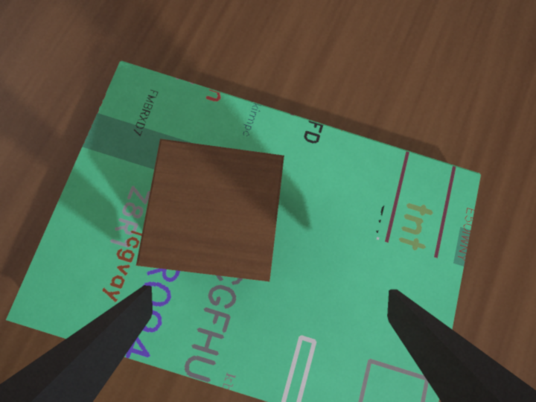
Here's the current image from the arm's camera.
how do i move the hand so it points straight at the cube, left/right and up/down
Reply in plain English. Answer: Needs 1.9 cm to the left and 3.3 cm up to point at the cube.
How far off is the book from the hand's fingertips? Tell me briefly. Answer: approx 4.2 cm
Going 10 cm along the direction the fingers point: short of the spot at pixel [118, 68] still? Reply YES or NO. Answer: NO.
